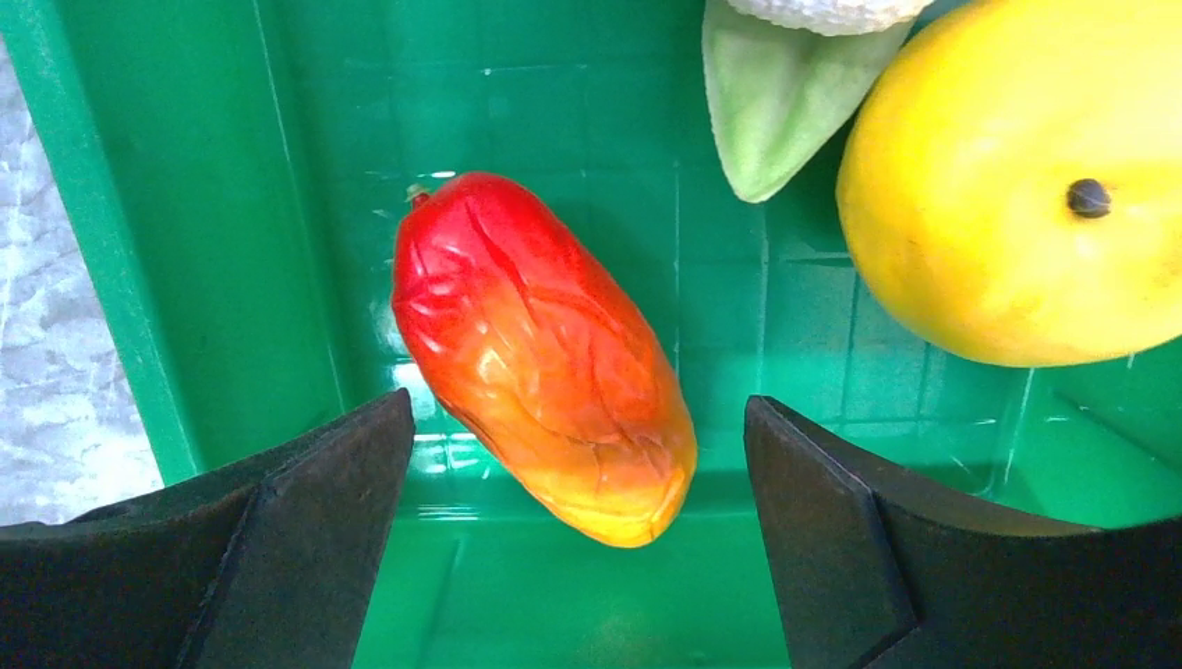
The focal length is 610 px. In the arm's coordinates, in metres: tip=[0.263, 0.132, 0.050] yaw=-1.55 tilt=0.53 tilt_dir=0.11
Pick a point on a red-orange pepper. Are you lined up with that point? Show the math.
Red-orange pepper: at (523, 326)
Spot straight below the gripper: (578, 407)
Error right in the picture: about -0.011 m
Error up in the picture: about 0.023 m
Picture right, in the arm's axes = (cos(yaw), sin(yaw)) = (cos(-1.55), sin(-1.55)) = (0.021, -1.000)
Picture up, in the arm's axes = (-sin(yaw), cos(yaw)) = (1.000, 0.021)
Move = error right * picture right + error up * picture up = -0.011 * (0.021, -1.000) + 0.023 * (1.000, 0.021) = (0.023, 0.011) m
Target = tip + move = (0.263, 0.132) + (0.023, 0.011) = (0.286, 0.143) m
Length of the move = sqrt(0.023^2 + 0.011^2) = 0.025 m
Lined up (within 0.02 m)? 0.025 >= 0.02, so no
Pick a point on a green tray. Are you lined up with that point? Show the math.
Green tray: at (248, 119)
Spot straight below the gripper: (578, 407)
Error right in the picture: about -0.083 m
Error up in the picture: about 0.068 m
Picture right, in the arm's axes = (cos(yaw), sin(yaw)) = (cos(-1.55), sin(-1.55)) = (0.021, -1.000)
Picture up, in the arm's axes = (-sin(yaw), cos(yaw)) = (1.000, 0.021)
Move = error right * picture right + error up * picture up = -0.083 * (0.021, -1.000) + 0.068 * (1.000, 0.021) = (0.066, 0.084) m
Target = tip + move = (0.263, 0.132) + (0.066, 0.084) = (0.329, 0.216) m
Length of the move = sqrt(0.066^2 + 0.084^2) = 0.107 m
Lined up (within 0.02 m)? 0.107 >= 0.02, so no
